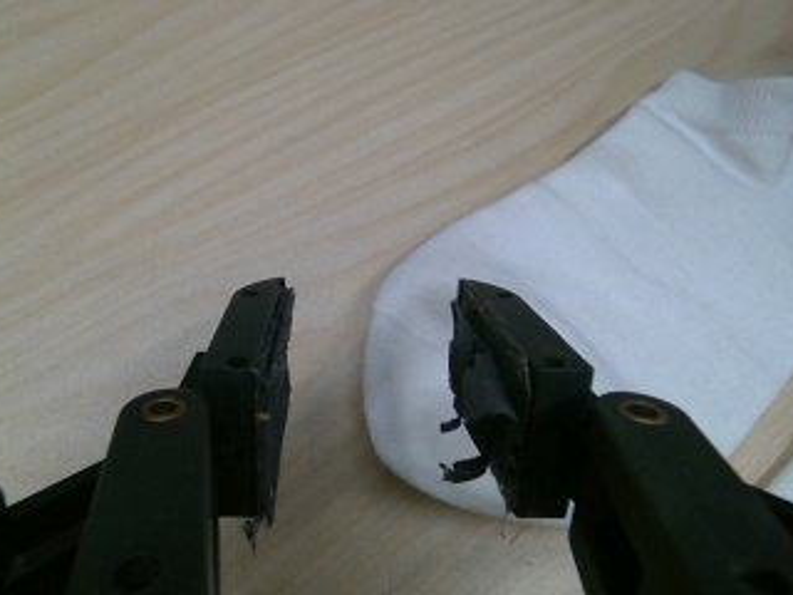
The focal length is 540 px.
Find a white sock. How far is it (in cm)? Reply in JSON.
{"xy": [672, 246], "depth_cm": 15.2}
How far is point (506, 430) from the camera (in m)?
0.076
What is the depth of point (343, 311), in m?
0.133
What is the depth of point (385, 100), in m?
0.167
